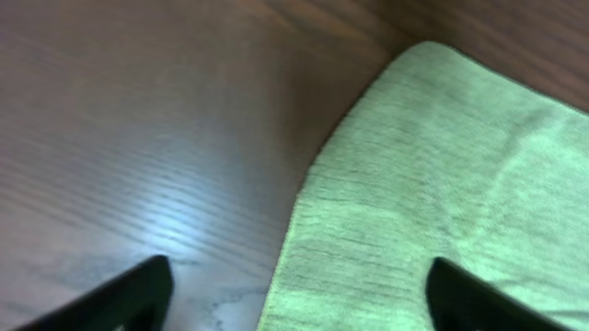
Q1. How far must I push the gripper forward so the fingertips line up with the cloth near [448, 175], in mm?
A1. ~133 millimetres

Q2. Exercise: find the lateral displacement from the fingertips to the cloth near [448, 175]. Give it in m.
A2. 0.118 metres to the right

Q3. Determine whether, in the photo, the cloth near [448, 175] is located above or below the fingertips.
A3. above

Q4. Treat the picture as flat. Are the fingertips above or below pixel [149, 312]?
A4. above

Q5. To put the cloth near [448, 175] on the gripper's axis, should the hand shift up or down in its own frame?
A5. down

